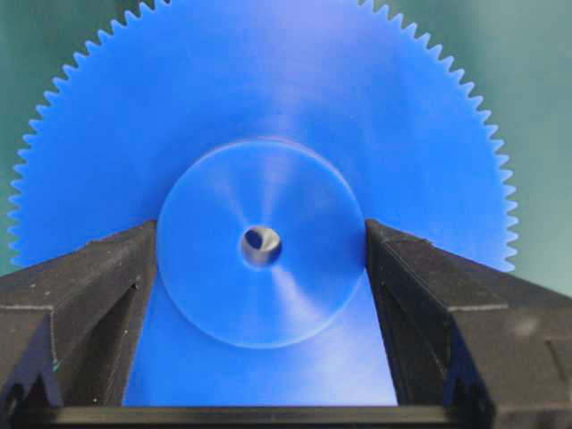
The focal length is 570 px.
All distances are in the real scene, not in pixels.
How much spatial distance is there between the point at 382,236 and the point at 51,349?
0.261ft

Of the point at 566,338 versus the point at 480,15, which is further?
the point at 480,15

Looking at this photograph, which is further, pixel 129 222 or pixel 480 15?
pixel 480 15

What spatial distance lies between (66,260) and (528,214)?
0.691ft

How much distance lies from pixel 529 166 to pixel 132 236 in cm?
19.1

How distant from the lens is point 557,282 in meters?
0.262

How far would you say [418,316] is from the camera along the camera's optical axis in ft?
0.371

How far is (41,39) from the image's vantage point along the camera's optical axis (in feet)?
0.928

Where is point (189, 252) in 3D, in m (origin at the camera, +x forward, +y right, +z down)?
(0.163, -0.025, 0.012)

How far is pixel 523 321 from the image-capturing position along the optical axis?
9.1 cm

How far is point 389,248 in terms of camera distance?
13.2 centimetres

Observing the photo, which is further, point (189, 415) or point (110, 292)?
point (110, 292)

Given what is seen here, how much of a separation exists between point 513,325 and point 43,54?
0.265 meters

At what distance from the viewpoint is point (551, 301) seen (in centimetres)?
9.8

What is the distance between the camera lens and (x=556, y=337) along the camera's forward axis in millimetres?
89

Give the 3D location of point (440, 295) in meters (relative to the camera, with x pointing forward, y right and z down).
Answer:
(0.103, 0.030, 0.015)

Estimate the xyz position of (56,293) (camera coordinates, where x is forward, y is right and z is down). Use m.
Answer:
(0.105, -0.041, 0.015)

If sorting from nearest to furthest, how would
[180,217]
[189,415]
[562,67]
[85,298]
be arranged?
[189,415] → [85,298] → [180,217] → [562,67]

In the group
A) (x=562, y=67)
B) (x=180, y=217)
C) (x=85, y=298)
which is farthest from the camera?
(x=562, y=67)

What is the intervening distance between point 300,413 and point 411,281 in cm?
4.7

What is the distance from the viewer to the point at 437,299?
10.2cm

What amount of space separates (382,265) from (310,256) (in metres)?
0.030

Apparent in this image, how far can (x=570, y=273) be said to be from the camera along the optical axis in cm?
26.1
